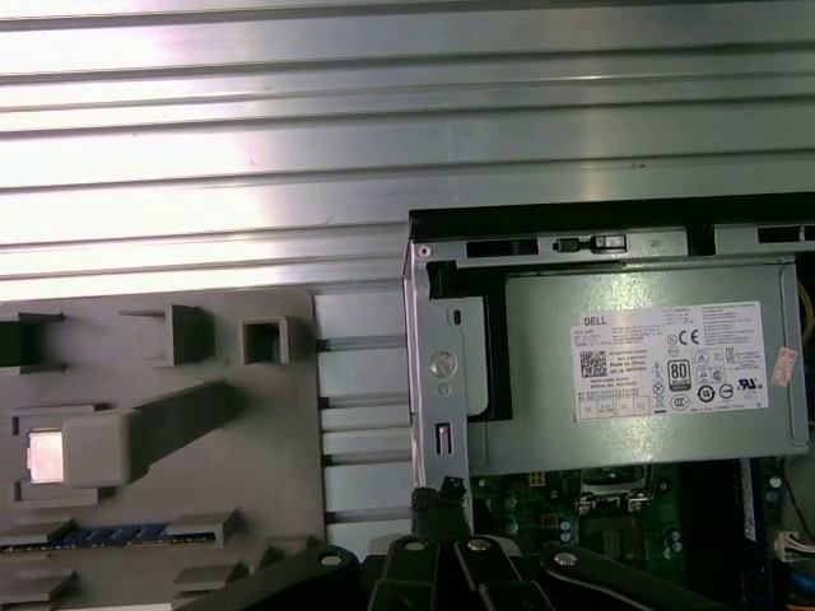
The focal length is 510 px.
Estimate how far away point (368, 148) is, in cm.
35.8
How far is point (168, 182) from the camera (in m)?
0.355
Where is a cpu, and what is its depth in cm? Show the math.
Location: (46, 456)
Endpoints: (44, 429), (46, 483)
Size in pixels = sqrt((46 - 44)^2 + (483 - 429)^2) = 54 px
Actual size: about 3.5 cm
Distance from the camera = focal length * actual size / size in pixels = 510 * 3.5 / 54 = 33.1 cm
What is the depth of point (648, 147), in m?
0.361
